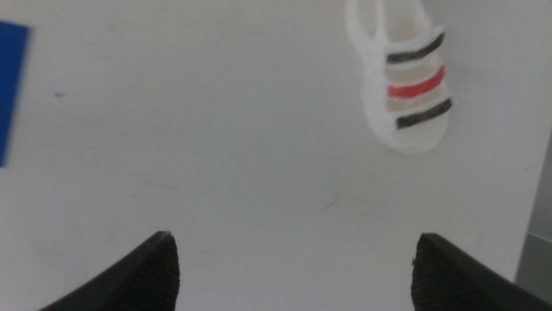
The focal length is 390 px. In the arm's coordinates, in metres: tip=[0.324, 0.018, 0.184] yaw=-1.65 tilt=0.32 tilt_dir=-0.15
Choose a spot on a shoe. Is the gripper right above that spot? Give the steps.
Shoe: at (417, 117)
Spot straight below the gripper: (279, 187)
Gap right in the image ≈ 0.092 m
Gap up in the image ≈ 0.052 m
Image right, in the arm's axes = (cos(yaw), sin(yaw)) = (cos(-1.65), sin(-1.65)) = (-0.079, -0.997)
Image up, in the arm's axes = (-sin(yaw), cos(yaw)) = (0.997, -0.079)
Move = gap right × image right + gap up × image up = 0.092 × (-0.079, -0.997) + 0.052 × (0.997, -0.079) = (0.045, -0.096) m
New position = tip + move = (0.324, 0.018) + (0.045, -0.096) = (0.369, -0.078) m
Distance to move = √(0.045² + (-0.096)²) = 0.106 m
Lined up (within 0.02 m)? 0.106 ≥ 0.02, so no
